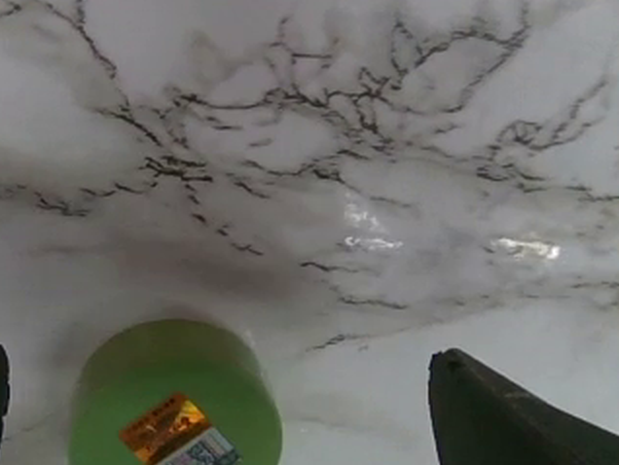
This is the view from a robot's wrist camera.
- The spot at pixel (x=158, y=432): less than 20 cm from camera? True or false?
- True.
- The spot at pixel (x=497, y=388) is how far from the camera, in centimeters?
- 11.8 cm.
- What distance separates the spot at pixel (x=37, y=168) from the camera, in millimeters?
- 159 mm.
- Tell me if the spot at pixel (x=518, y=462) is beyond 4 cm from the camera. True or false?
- True.
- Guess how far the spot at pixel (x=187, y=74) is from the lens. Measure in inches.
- 6.3 in.
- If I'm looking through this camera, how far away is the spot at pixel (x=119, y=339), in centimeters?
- 17.4 cm.
